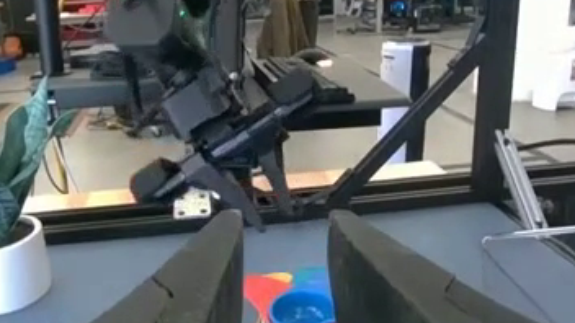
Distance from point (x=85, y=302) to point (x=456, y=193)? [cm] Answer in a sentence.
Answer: The real-world distance between point (x=456, y=193) and point (x=85, y=302) is approximately 50.9 cm.
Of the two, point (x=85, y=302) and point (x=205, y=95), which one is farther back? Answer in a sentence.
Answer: Comparing point (x=205, y=95) and point (x=85, y=302), the more distant object is point (x=85, y=302).
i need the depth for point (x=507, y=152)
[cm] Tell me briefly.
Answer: The camera sees point (x=507, y=152) at a depth of 73.1 cm.
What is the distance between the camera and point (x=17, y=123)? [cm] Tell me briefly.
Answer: The picture puts point (x=17, y=123) at a depth of 51.6 cm.
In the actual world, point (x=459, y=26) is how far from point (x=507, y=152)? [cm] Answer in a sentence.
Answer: Point (x=507, y=152) lies at a distance from point (x=459, y=26) of about 459.0 cm.
